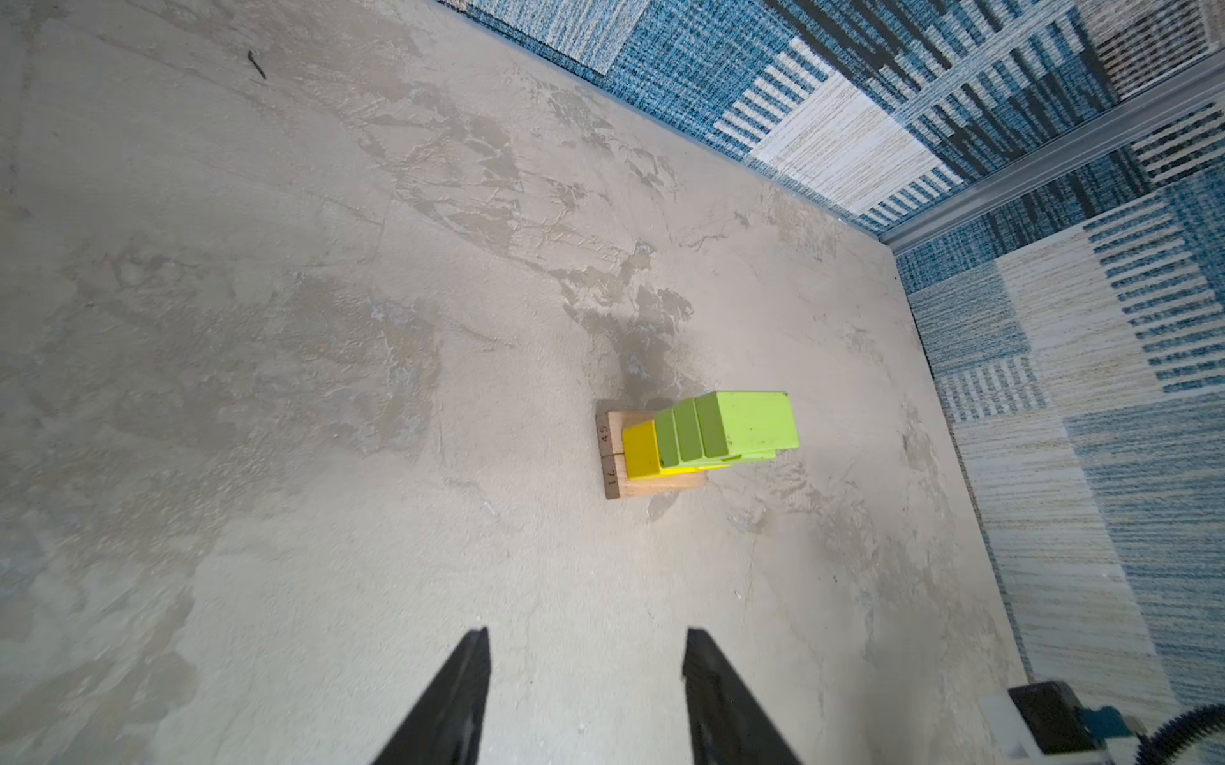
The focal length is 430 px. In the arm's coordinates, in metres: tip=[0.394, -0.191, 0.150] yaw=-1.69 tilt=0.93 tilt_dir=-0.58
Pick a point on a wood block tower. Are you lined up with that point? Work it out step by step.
Wood block tower: pixel (723, 431)
Spot straight below the gripper: (433, 571)
Error right in the image ≈ 0.110 m
Error up in the image ≈ 0.059 m
Image right, in the arm's axes = (cos(yaw), sin(yaw)) = (cos(-1.69), sin(-1.69)) = (-0.119, -0.993)
Image up, in the arm's axes = (-sin(yaw), cos(yaw)) = (0.993, -0.119)
Move = error right · image right + error up · image up = 0.110 · (-0.119, -0.993) + 0.059 · (0.993, -0.119) = (0.045, -0.116) m
Goal = tip + move = (0.394, -0.191) + (0.045, -0.116) = (0.439, -0.307) m
Length of the move = √(0.045² + (-0.116)²) = 0.124 m
Lined up (within 0.02 m)? 0.124 ≥ 0.02, so no
